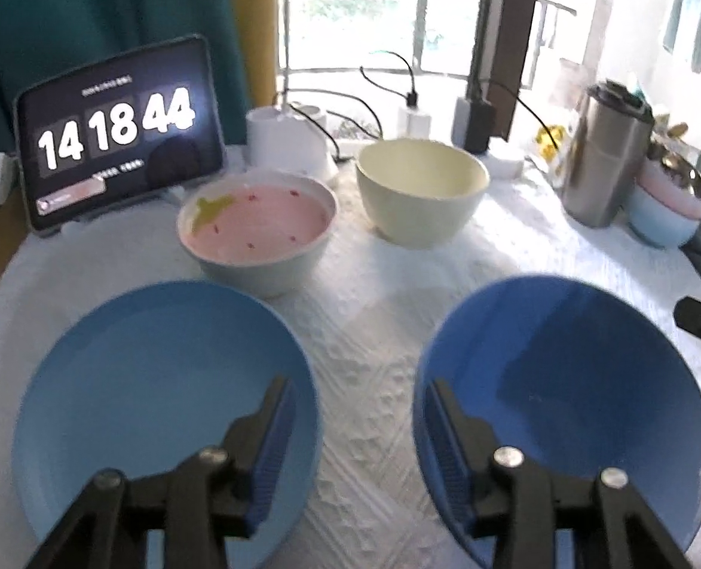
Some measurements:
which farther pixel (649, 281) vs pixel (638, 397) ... pixel (649, 281)
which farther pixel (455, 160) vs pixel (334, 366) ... pixel (455, 160)
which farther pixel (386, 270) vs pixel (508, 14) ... pixel (508, 14)
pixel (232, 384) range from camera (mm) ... 207
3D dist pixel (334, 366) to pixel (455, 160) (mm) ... 231
